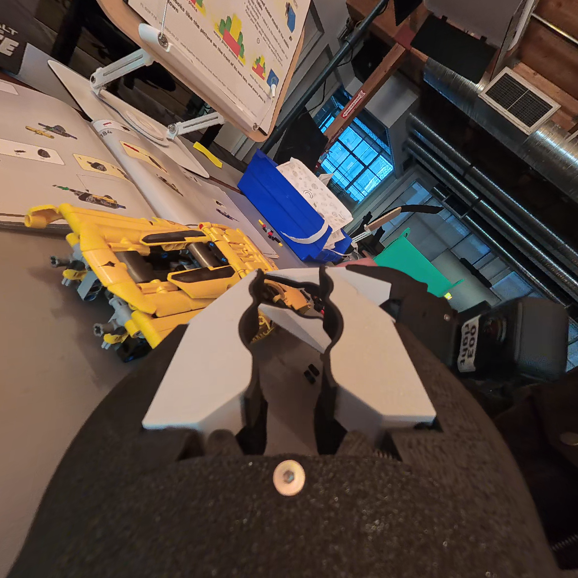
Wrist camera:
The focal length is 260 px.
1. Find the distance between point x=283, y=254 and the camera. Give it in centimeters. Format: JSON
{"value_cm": 55}
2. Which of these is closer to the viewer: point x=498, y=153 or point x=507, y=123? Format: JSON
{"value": "point x=507, y=123"}
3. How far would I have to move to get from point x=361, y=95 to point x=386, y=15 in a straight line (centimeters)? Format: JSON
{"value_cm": 106}
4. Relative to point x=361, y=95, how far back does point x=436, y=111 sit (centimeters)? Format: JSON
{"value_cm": 84}
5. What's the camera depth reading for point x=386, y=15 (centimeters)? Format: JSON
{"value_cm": 384}
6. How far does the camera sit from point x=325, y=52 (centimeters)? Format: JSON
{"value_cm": 457}
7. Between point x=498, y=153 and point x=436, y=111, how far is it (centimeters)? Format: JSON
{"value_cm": 138}
